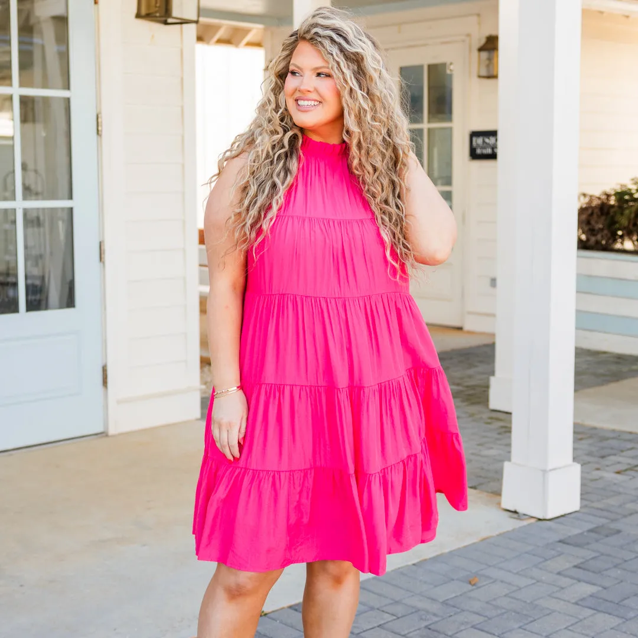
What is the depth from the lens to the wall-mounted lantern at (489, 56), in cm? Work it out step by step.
Opposite edges: (488, 35), (487, 78)
Real size parallel to the image plane ≈ 35.3 cm
Size in the image = √((488 − 487)² + (78 − 35)²) = 43 px
Focal length ≈ 990 px
Distance from the camera = focal length × real size / size in the image = 990 × 35.3 / 43 = 812.7 cm
